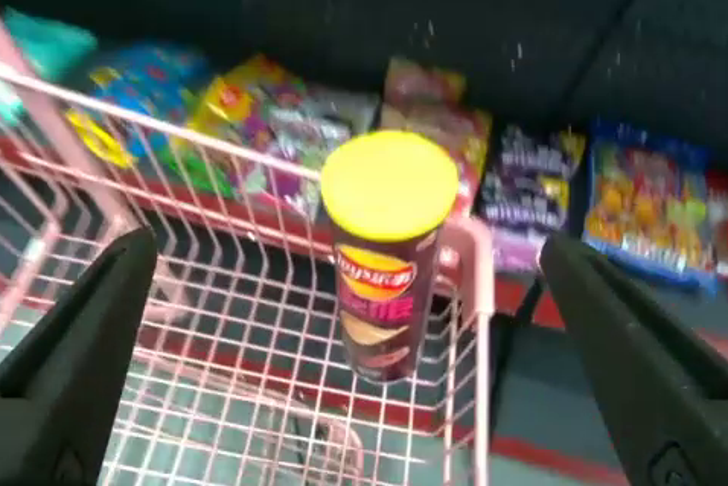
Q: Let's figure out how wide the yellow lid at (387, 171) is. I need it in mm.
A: 73 mm
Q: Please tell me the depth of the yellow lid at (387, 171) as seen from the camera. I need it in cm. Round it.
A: 28 cm
